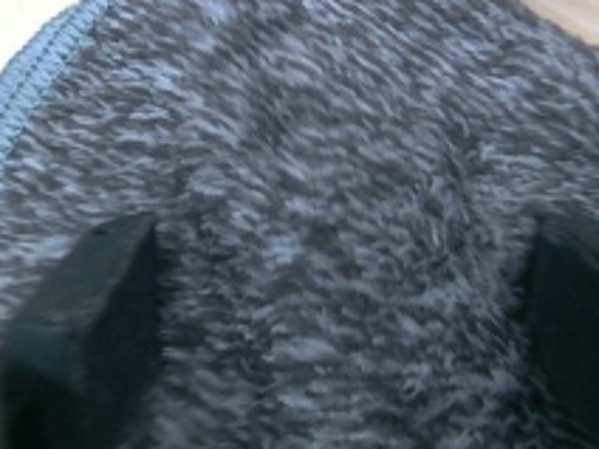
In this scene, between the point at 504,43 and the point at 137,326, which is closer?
the point at 137,326

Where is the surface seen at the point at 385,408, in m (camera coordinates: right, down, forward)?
(0.012, 0.026, 0.087)

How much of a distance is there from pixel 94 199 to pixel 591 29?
107 mm

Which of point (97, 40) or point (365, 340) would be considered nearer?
point (365, 340)

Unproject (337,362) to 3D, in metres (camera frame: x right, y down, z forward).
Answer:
(0.005, 0.020, 0.088)

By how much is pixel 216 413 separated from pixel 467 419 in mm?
35

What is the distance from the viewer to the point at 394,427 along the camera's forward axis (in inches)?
3.39

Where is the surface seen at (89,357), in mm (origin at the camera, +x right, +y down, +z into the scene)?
(-22, 14, 64)

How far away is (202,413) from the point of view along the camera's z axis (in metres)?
0.09

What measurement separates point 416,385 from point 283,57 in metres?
0.06

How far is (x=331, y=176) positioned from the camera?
9.8cm

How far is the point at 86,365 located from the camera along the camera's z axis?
64 millimetres

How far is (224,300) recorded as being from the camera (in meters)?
0.09

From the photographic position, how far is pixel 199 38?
10.6 cm

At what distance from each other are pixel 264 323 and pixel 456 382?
0.094ft

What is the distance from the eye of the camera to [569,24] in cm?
13.1

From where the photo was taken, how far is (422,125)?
100 millimetres

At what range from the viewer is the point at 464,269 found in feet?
0.31

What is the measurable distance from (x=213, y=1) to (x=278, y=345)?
0.205 feet
